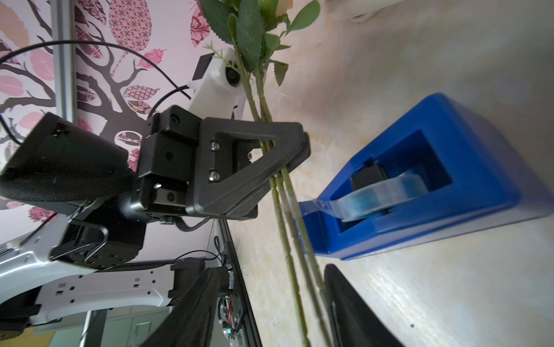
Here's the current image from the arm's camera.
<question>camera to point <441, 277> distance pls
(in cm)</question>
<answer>14.0 cm</answer>
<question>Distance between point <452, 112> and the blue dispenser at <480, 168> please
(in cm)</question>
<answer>2.8 cm</answer>
